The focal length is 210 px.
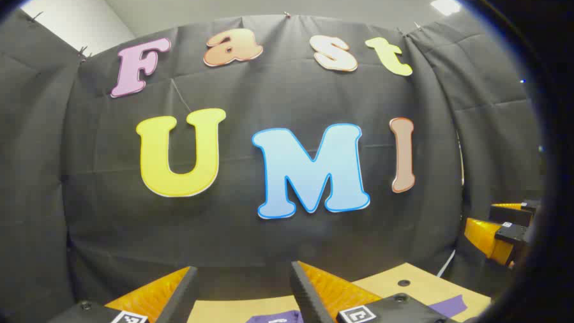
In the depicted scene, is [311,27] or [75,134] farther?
[311,27]

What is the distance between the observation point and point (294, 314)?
0.477 meters

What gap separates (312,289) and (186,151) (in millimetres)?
688

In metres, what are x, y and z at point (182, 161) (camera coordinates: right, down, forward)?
(-0.368, -0.005, 0.654)

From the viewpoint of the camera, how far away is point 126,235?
55.3 cm

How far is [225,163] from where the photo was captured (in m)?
0.666

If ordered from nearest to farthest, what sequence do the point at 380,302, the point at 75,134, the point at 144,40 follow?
the point at 380,302
the point at 75,134
the point at 144,40

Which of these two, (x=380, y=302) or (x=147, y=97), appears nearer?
(x=380, y=302)

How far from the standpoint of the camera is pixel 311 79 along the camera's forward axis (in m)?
0.784

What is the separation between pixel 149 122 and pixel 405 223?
1.160 m

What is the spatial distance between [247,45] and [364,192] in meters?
0.853

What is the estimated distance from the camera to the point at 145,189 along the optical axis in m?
0.602

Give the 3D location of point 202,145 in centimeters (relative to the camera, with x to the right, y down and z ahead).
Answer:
(-29.4, -6.6, 66.7)

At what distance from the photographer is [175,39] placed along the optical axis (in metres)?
0.715

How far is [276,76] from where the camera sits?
0.763 meters

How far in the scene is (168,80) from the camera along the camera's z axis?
68.4cm

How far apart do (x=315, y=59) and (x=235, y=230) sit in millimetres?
861
